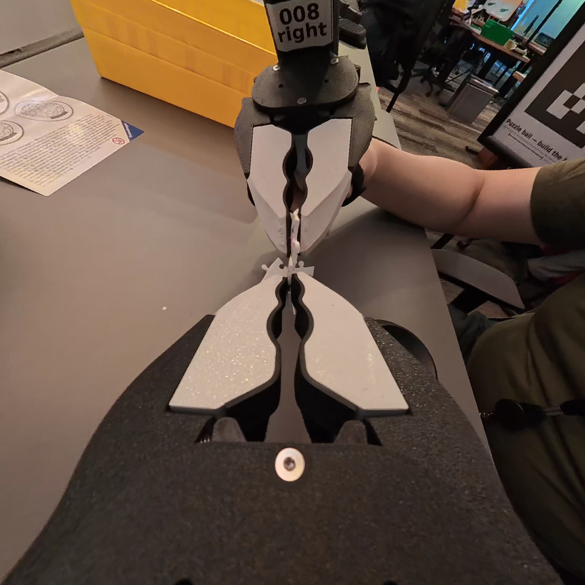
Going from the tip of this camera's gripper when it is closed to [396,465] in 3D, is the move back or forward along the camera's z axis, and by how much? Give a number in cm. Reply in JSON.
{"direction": "back", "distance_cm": 9.4}

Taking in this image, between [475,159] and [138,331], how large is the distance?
365.7cm

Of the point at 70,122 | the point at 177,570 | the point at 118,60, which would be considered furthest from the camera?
the point at 118,60

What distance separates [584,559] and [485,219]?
0.394 meters

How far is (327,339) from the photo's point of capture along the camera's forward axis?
0.279 feet

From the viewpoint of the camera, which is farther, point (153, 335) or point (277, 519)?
point (153, 335)

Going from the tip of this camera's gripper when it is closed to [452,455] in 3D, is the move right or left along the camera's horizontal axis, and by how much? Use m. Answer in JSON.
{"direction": "right", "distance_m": 0.037}

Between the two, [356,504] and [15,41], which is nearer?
[356,504]

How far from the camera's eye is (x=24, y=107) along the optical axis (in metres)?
0.267

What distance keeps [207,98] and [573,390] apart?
0.567 meters

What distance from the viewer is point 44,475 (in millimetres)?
130

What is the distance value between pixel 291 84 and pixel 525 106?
0.726m

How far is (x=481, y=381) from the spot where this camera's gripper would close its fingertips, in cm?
38.0

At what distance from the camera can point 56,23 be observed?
1.269ft

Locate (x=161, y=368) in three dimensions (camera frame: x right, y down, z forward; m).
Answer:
(-0.039, 0.023, 0.073)

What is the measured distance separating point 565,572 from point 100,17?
0.846 metres

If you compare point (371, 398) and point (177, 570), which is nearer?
point (177, 570)

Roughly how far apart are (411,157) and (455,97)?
435.5cm

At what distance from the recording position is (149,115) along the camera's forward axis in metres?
0.326

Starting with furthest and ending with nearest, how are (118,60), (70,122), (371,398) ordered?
(118,60), (70,122), (371,398)

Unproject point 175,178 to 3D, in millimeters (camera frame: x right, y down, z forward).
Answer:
(-132, -128, 276)

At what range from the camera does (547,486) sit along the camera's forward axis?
27.3 centimetres

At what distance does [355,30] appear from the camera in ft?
3.296

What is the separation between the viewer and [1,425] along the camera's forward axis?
13.5 cm

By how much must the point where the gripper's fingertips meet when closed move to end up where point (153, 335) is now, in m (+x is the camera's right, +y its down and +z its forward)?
(-0.102, 0.041, 0.038)

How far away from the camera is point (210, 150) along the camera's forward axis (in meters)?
0.324

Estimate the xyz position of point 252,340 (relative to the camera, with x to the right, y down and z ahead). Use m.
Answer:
(-0.014, 0.016, 0.084)
